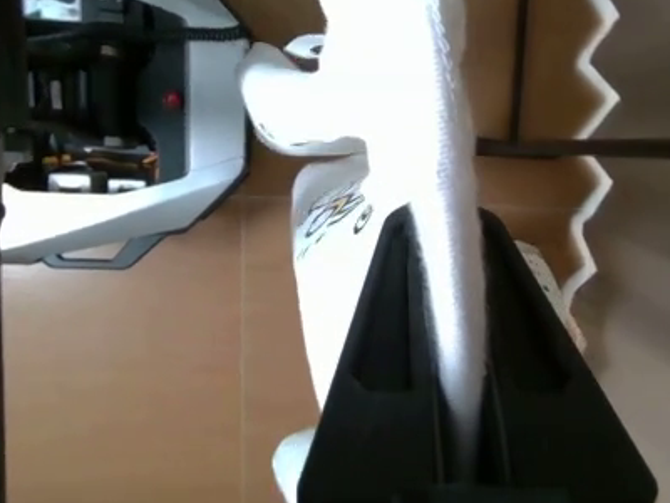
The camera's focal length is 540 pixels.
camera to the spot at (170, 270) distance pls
about 1.22 m
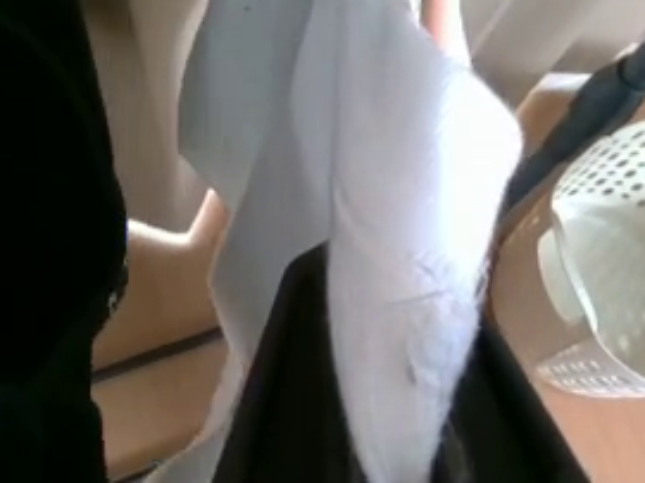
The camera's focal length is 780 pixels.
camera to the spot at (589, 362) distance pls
about 1.03 m
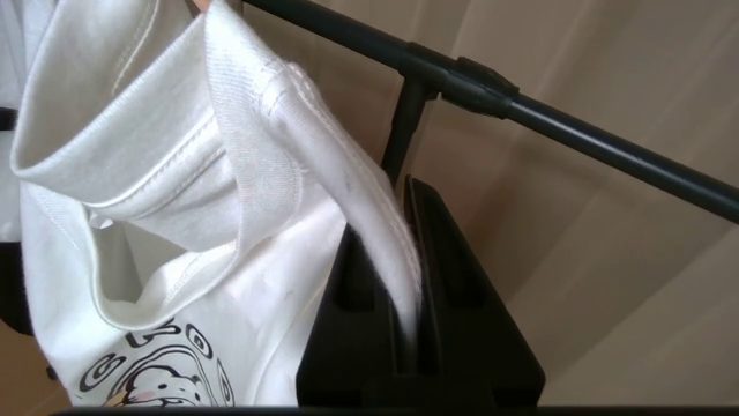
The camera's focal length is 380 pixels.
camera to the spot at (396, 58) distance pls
about 0.26 m
